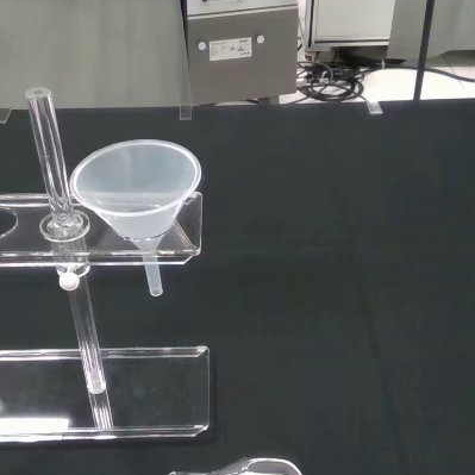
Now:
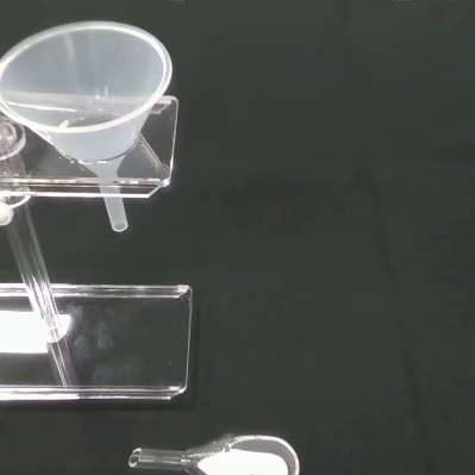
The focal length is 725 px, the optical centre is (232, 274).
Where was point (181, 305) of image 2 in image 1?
[200, 362]
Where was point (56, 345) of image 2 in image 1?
[99, 396]
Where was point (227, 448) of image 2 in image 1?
[244, 470]
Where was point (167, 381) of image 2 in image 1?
[192, 421]
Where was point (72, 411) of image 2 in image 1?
[115, 448]
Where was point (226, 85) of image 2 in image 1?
[230, 188]
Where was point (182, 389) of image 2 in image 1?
[205, 427]
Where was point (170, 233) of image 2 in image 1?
[189, 306]
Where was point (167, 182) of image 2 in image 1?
[198, 252]
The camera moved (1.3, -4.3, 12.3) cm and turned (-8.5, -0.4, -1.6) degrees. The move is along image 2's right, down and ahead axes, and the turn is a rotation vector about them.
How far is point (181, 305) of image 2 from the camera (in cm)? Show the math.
Same point in image 1: (200, 362)
Lens distortion: small
Corrected for the turn = (200, 362) rotated by (8.5, 0.4, 1.6) degrees = (204, 253)
Disparity in y = 253 - 305 = -52 px
Pixels from centre = 253 - 274 = -21 px
Depth = (focal length * move down - pixels from centre * move ahead) / disparity = (725 * (-4.3) - (-21) * 12.3) / (-52) = (-3117.5 - (-258.3)) / (-52) = -2859.2 / (-52) = 55.0 cm
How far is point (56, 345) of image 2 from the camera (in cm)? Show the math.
Same point in image 1: (99, 396)
Lens distortion: small
Corrected for the turn = (99, 396) rotated by (8.5, 0.4, 1.6) degrees = (104, 284)
Disparity in y = 284 - 345 = -61 px
Pixels from centre = 284 - 274 = 10 px
Depth = (focal length * move down - pixels from centre * move ahead) / disparity = (725 * (-4.3) - 10 * 12.3) / (-61) = (-3117.5 - 123) / (-61) = -3240.5 / (-61) = 53.1 cm
